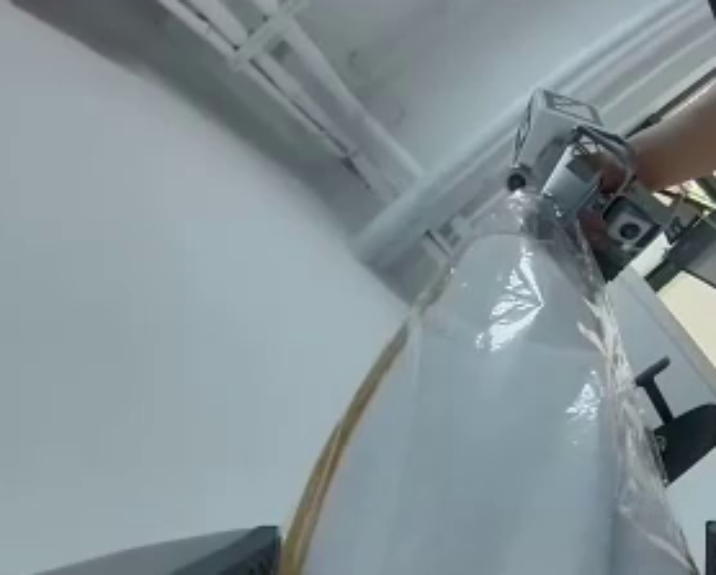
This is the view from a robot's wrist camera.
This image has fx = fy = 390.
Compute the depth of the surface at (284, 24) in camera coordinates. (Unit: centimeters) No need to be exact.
161

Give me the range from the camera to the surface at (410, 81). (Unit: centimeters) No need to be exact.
241

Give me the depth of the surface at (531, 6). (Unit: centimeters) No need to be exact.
206

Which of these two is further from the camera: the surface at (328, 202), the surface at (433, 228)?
surface at (328, 202)

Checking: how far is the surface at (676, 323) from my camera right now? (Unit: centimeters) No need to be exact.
167

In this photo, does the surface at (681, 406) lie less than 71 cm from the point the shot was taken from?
no

